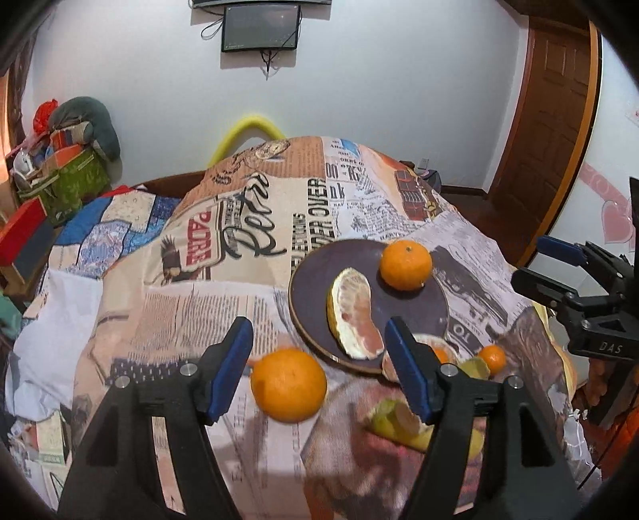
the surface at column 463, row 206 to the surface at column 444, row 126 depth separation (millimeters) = 342
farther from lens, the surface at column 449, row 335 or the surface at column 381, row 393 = surface at column 449, row 335
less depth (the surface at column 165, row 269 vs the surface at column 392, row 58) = surface at column 165, row 269
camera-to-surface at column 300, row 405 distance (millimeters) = 160
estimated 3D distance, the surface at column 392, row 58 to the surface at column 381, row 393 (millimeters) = 1675
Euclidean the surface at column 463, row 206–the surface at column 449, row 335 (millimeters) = 2003
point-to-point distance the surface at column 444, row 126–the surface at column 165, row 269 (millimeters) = 1959
